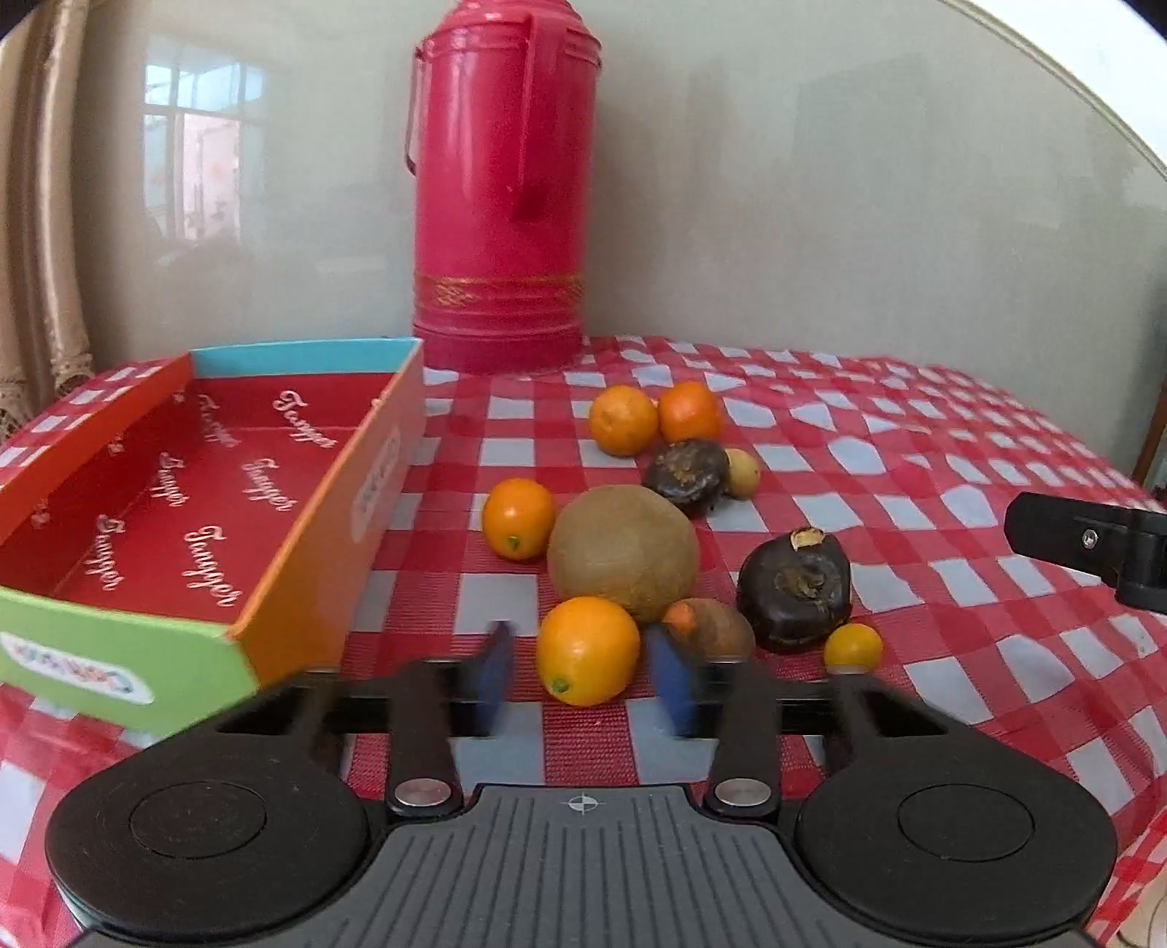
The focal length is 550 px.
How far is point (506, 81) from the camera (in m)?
0.270
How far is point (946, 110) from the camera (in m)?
0.391
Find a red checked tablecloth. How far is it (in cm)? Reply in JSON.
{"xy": [912, 511], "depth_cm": 25.4}
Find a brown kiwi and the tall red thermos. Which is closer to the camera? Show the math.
Brown kiwi: at (622, 551), depth ≈ 16.0 cm
Tall red thermos: at (504, 190), depth ≈ 31.2 cm
Compare the depths: 16.0 < 31.2
Answer: brown kiwi
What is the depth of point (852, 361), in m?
0.500
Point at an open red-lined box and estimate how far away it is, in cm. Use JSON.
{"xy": [329, 526], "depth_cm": 14.2}
